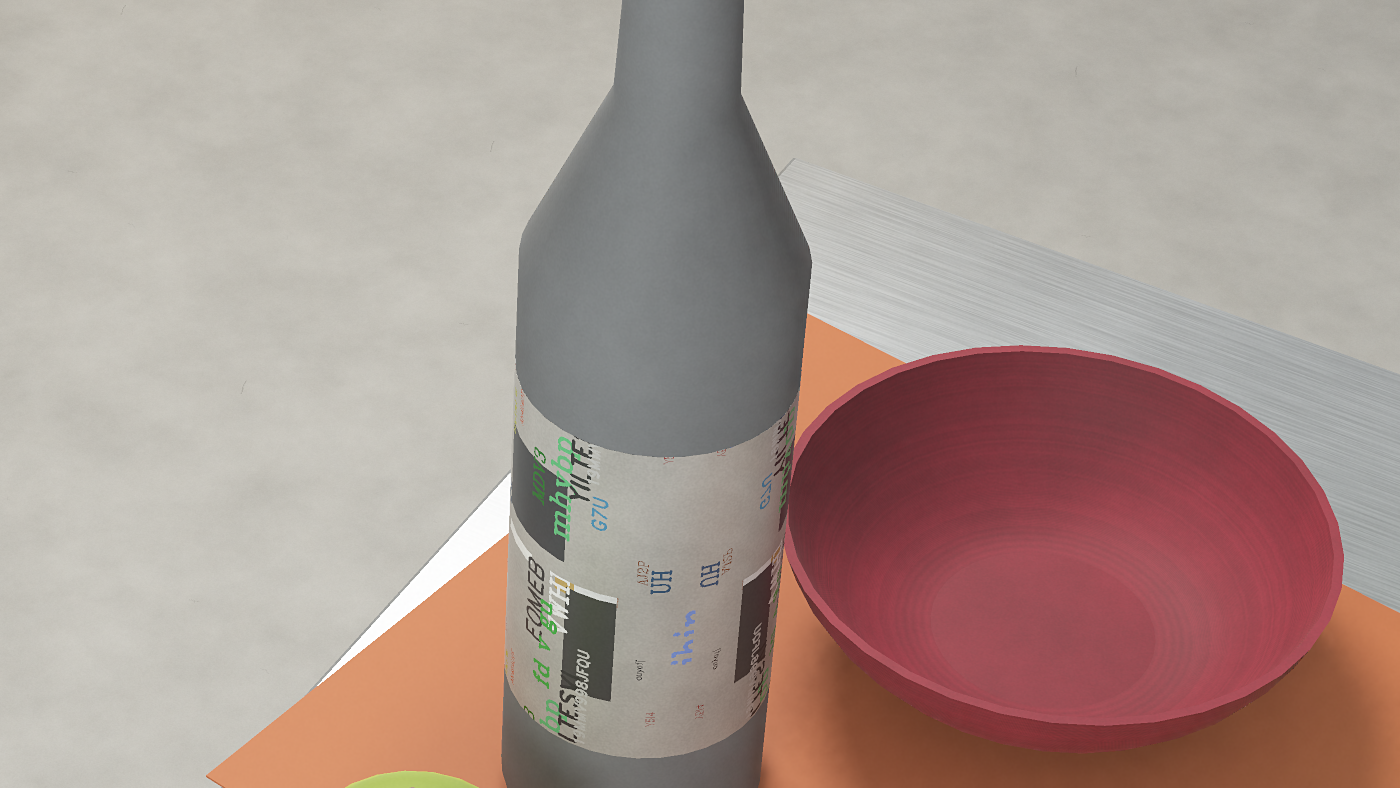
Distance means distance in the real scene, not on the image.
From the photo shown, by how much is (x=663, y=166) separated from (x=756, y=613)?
0.150 metres

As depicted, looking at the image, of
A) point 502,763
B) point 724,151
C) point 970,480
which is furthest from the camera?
point 970,480

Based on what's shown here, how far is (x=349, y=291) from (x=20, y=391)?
0.216 m

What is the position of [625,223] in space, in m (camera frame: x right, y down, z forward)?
(-0.019, -0.042, 0.886)

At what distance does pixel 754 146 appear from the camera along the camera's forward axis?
894mm

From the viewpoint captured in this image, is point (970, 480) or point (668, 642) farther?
point (970, 480)

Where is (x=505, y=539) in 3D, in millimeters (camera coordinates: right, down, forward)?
(-61, 45, 1112)

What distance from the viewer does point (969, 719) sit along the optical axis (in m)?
1.009

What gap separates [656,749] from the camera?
98.5cm

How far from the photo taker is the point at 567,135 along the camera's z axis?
2336 millimetres

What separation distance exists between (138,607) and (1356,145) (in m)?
0.901

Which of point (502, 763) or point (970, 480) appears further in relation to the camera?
point (970, 480)

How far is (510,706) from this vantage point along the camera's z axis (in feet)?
3.308

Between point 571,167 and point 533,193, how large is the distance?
1.387 m

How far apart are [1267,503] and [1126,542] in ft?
0.156

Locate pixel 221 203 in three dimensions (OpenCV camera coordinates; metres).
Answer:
(-0.303, -0.121, 2.257)

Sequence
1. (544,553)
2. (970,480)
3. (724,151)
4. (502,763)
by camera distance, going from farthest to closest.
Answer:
(970,480) → (502,763) → (544,553) → (724,151)

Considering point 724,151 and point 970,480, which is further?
point 970,480

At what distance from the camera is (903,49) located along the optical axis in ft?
7.995

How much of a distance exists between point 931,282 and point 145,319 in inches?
40.33

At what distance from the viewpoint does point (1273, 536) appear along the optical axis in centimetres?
109.2

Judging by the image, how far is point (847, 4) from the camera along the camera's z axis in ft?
8.122

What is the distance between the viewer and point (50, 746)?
1883 mm
